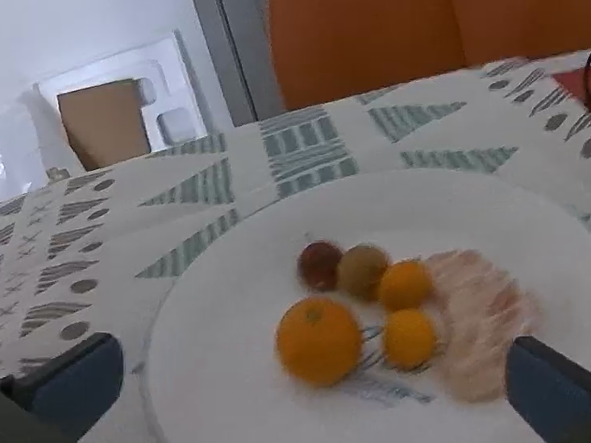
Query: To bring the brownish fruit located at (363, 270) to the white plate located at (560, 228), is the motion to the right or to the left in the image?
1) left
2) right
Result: 2)
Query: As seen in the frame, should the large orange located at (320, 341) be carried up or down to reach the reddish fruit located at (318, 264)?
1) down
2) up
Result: 2)
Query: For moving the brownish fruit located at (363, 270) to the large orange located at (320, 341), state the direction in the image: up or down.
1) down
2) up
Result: 1)
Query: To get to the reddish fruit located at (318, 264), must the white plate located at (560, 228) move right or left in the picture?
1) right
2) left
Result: 2)
